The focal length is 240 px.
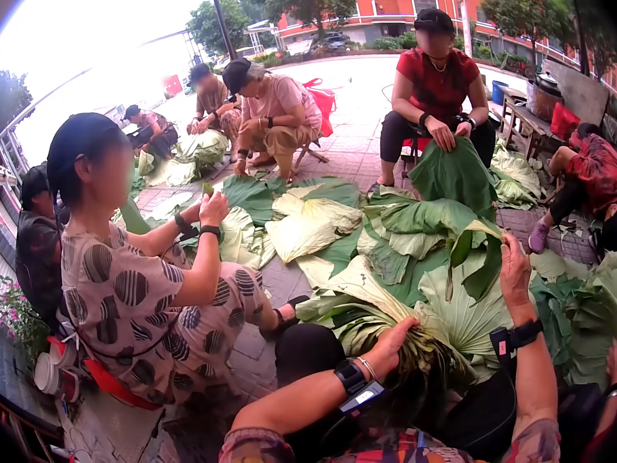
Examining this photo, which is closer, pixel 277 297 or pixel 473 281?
pixel 473 281

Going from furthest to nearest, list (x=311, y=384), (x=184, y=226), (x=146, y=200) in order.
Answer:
1. (x=146, y=200)
2. (x=184, y=226)
3. (x=311, y=384)

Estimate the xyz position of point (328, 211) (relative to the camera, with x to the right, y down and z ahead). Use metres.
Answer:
(0.102, -0.098, 1.183)

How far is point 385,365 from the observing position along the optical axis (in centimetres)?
32.3

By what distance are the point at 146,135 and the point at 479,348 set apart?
291.6 centimetres

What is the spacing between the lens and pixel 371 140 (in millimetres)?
1764

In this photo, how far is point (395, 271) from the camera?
83.9 centimetres

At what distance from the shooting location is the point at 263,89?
3.736 ft

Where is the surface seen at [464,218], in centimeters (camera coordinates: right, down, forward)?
(57.6, -4.6, 73.6)

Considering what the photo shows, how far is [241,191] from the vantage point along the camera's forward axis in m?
1.349

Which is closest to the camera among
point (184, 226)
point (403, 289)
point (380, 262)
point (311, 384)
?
point (311, 384)

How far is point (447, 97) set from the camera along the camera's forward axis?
2.660ft

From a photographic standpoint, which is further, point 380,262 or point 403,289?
point 380,262

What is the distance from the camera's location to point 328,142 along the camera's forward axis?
1.854 meters

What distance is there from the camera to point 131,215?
89.2 centimetres

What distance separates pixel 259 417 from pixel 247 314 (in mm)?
359

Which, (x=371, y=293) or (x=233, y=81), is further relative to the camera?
(x=233, y=81)

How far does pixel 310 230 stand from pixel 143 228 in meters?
0.815

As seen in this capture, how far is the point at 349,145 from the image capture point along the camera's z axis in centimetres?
175.4

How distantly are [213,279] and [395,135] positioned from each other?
99.3 centimetres

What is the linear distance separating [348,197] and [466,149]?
2.214ft

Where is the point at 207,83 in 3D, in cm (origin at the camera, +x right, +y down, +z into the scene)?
(-82.3, -121.2, 152.9)

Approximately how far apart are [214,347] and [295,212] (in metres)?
0.845
